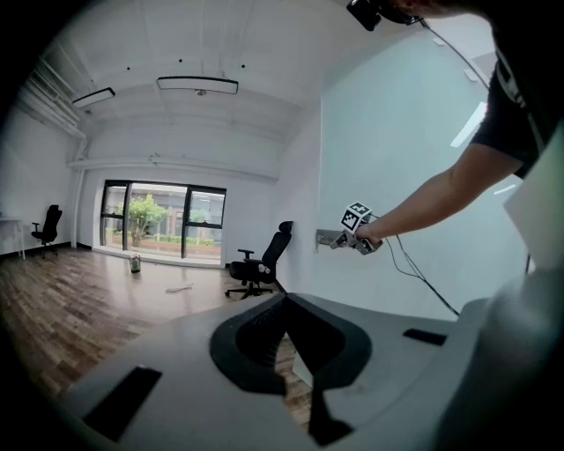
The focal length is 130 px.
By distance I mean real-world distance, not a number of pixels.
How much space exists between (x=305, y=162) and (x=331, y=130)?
61.1 cm

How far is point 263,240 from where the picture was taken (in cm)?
302.8

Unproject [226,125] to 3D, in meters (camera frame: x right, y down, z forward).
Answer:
(-1.278, -2.292, 2.478)

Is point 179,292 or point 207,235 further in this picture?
point 207,235

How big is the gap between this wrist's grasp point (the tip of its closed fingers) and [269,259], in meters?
1.788

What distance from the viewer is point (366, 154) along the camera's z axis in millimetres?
719

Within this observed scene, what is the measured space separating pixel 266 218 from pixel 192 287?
6.556ft

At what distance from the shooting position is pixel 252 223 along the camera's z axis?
2.954 metres

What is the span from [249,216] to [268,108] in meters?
2.306

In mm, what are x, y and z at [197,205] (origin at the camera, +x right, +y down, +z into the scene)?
(-2017, -477, 2821)

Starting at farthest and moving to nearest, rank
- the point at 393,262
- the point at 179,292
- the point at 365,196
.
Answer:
the point at 179,292 > the point at 365,196 > the point at 393,262

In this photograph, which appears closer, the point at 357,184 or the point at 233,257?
the point at 357,184

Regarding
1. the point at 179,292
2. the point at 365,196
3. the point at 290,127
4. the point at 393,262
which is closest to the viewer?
the point at 393,262

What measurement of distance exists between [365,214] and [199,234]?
132.73 inches

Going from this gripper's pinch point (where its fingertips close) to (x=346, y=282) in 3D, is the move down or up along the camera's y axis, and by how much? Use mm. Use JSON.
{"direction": "down", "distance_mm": 325}

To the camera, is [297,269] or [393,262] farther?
[297,269]

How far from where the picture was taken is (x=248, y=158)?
2.710 metres

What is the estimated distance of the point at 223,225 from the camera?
280.8 cm

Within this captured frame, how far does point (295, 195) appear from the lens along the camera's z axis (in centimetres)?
187.2

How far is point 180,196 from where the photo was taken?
104.88 inches

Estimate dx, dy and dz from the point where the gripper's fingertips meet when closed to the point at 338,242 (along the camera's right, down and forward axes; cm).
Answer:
(21.0, 1.3, 38.4)

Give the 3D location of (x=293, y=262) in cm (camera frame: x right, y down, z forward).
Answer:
(14.6, 48.9, 174.3)

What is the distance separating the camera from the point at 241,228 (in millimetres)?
2899

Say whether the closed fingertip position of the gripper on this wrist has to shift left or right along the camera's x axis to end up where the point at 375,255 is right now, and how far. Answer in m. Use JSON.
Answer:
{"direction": "right", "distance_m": 0.496}

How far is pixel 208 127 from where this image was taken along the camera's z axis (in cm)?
238.0

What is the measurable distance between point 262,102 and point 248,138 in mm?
878

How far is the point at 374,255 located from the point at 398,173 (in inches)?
17.89
